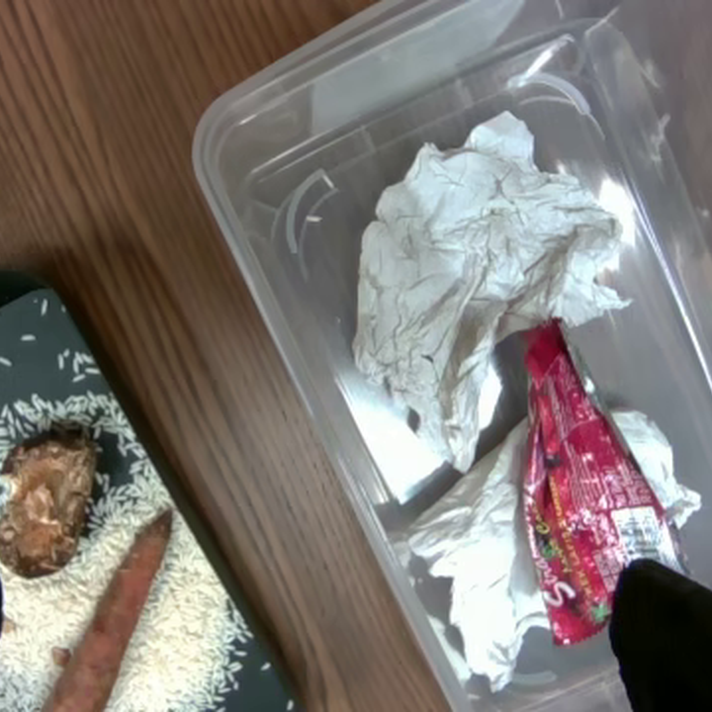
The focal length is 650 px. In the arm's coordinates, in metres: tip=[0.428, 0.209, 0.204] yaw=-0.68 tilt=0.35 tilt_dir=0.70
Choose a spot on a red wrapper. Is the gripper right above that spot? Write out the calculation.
Red wrapper: pixel (590, 503)
Where the gripper would land: (276, 376)
Error right in the image ~ 0.132 m
Error up in the image ~ -0.047 m
Image right, in the arm's axes = (cos(yaw), sin(yaw)) = (cos(-0.68), sin(-0.68)) = (0.778, -0.629)
Image up, in the arm's axes = (-sin(yaw), cos(yaw)) = (0.629, 0.778)
Move = error right * image right + error up * image up = 0.132 * (0.778, -0.629) + (-0.047) * (0.629, 0.778) = (0.073, -0.120) m
New position = tip + move = (0.428, 0.209) + (0.073, -0.120) = (0.501, 0.089) m
Length of the move = sqrt(0.073**2 + (-0.120)**2) = 0.140 m
Lined up (within 0.02 m)? 0.140 >= 0.02, so no
